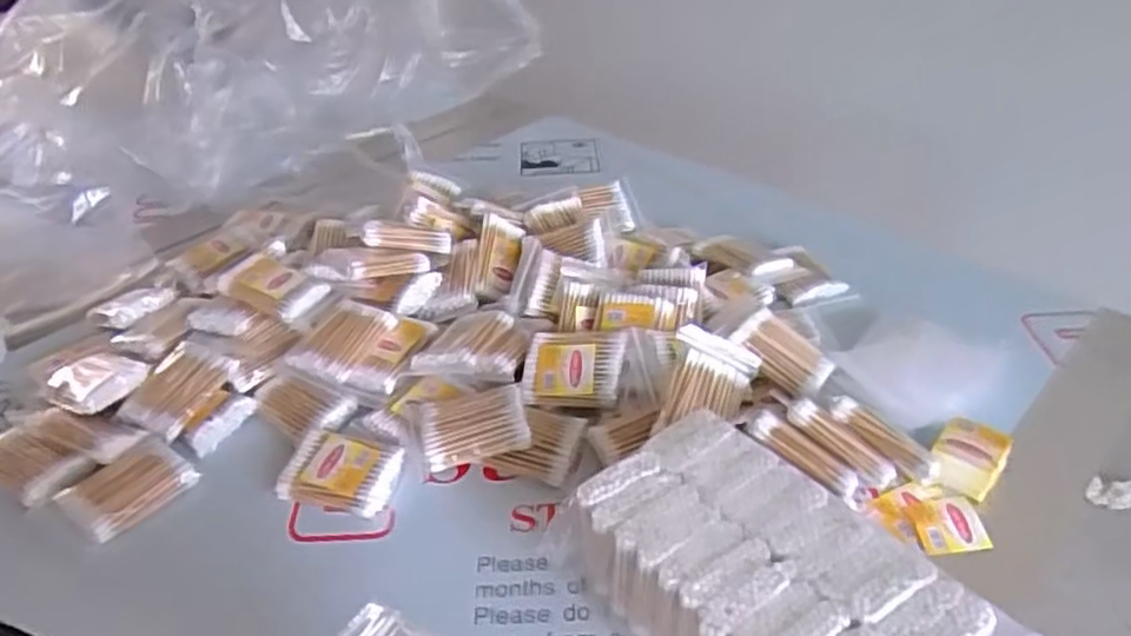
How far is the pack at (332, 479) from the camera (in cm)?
57.4
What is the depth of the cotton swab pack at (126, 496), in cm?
57.1
